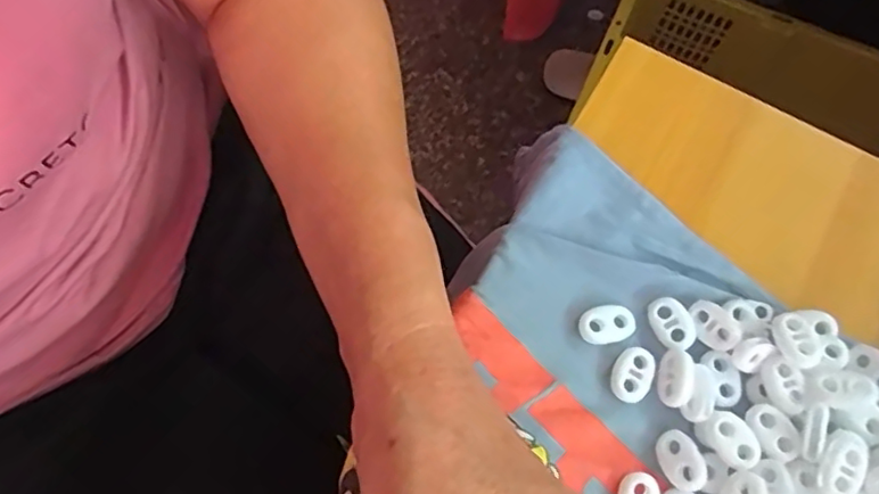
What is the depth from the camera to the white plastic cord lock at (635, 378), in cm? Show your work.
Edge pixels: (632, 347), (632, 403)
Physical span parallel to the image plane ≈ 2.3 cm
Span in the image = 403 - 347 = 56 px
Focal length ≈ 660 px
Distance from the camera = focal length · physical span / span in the image = 660 · 2.3 / 56 = 27.1 cm
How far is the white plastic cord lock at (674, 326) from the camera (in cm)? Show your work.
Edge pixels: (671, 297), (671, 348)
Physical span parallel to the image plane ≈ 2.1 cm
Span in the image = 348 - 297 = 51 px
Distance from the camera = focal length · physical span / span in the image = 660 · 2.1 / 51 = 27.2 cm
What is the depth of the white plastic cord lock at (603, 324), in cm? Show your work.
Edge pixels: (577, 324), (635, 324)
Physical span parallel to the image plane ≈ 2.4 cm
Span in the image = 635 - 577 = 58 px
Distance from the camera = focal length · physical span / span in the image = 660 · 2.4 / 58 = 27.3 cm
